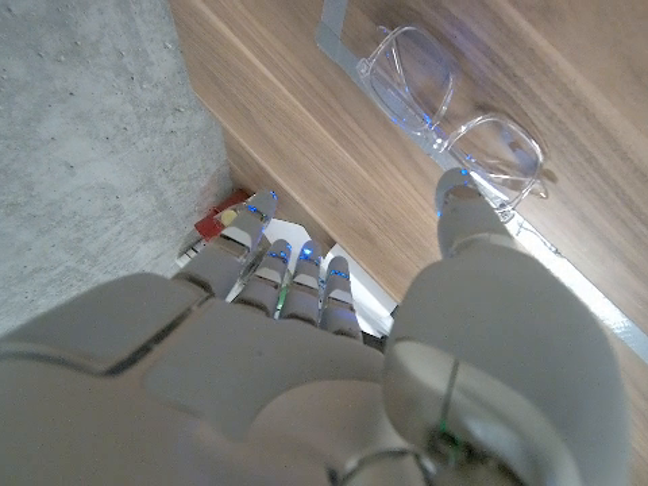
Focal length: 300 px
So how far away from us is pixel (7, 18) in this picture? (Unit: cm)
Answer: 29.9
Would you say pixel (417, 166) lies more than 10 cm from where the camera is? Write 1 for yes and 0 for no.
Answer: 1
How far away does pixel (30, 151) sit from the point where this was shot? (Unit: cm)
Answer: 39.5
Which has the larger distance to the camera, pixel (517, 188) or pixel (14, 78)?
Answer: pixel (14, 78)
How far away does pixel (220, 104) sit from the point where this was shot? (Unit: cm)
Answer: 44.5
Measure the straight-line distance from pixel (14, 78) to pixel (15, 219). (Unit: cm)
Answer: 19.2
